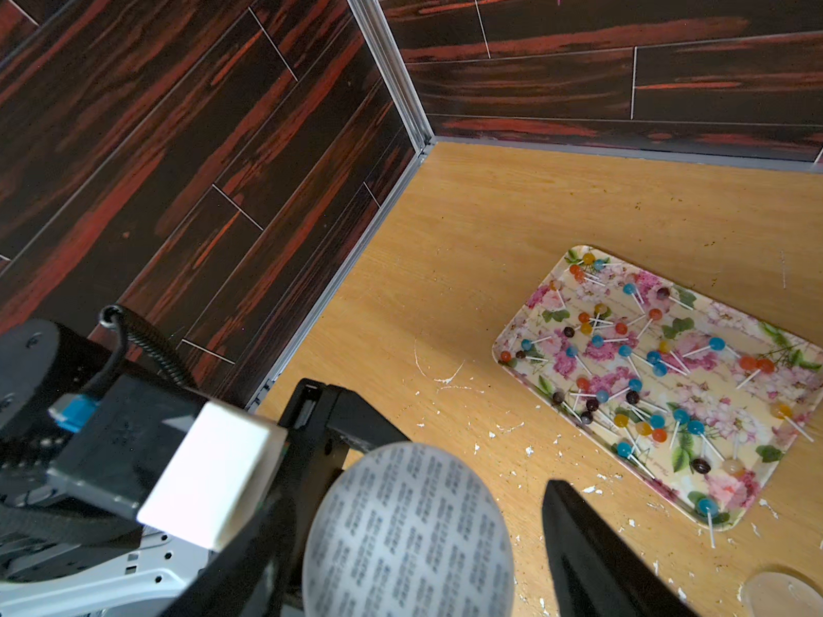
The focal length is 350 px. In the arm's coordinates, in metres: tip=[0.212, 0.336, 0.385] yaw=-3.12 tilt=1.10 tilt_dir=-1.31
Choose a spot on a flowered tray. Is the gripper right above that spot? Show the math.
Flowered tray: at (748, 431)
Where the gripper would land: (415, 502)
Offset right in the image: about 0.204 m
Offset up in the image: about 0.089 m
Image right, in the arm's axes = (cos(yaw), sin(yaw)) = (cos(-3.12), sin(-3.12)) = (-1.000, -0.022)
Image up, in the arm's axes = (-sin(yaw), cos(yaw)) = (0.022, -1.000)
Move = offset right * image right + offset up * image up = 0.204 * (-1.000, -0.022) + 0.089 * (0.022, -1.000) = (-0.202, -0.093) m
New position = tip + move = (0.212, 0.336) + (-0.202, -0.093) = (0.010, 0.243) m
Length of the move = sqrt((-0.202)^2 + (-0.093)^2) = 0.222 m
Lined up (within 0.02 m)? 0.222 >= 0.02, so no
